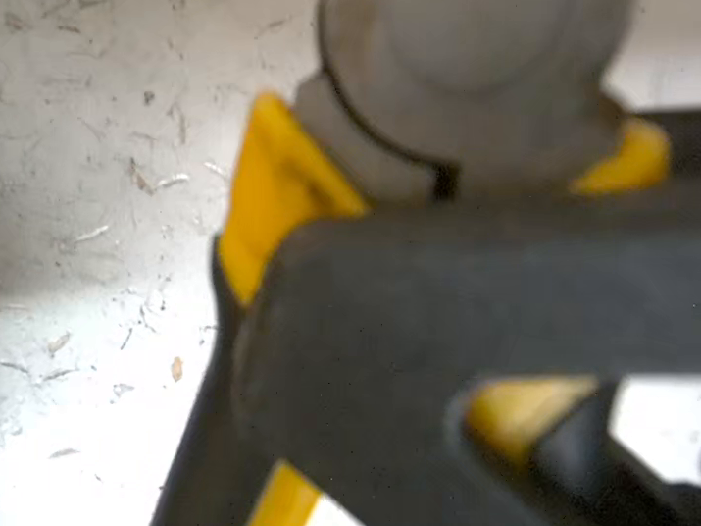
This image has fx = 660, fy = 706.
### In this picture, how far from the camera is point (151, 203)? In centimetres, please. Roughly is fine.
15 centimetres

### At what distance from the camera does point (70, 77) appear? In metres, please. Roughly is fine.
0.14 metres

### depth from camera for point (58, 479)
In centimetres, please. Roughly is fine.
15 centimetres

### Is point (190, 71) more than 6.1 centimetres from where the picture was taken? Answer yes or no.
yes

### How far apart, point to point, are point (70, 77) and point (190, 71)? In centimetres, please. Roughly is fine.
3 centimetres

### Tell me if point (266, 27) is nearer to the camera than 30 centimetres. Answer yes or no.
yes

